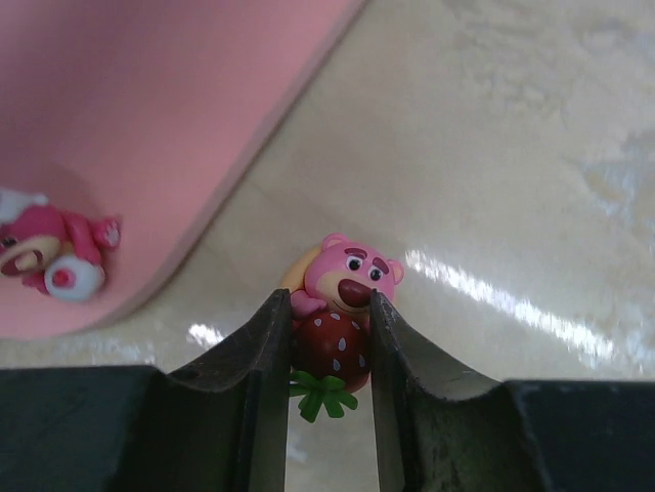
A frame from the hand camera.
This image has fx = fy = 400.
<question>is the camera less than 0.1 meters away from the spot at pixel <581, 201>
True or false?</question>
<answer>False</answer>
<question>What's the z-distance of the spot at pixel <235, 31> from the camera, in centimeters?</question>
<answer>21.2 centimeters</answer>
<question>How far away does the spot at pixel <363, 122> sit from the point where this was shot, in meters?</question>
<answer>0.228 meters</answer>
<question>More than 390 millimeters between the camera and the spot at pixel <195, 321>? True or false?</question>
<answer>False</answer>
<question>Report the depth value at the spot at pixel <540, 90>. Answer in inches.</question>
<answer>8.7 inches</answer>
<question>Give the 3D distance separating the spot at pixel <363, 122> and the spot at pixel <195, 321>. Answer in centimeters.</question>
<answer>14.5 centimeters</answer>
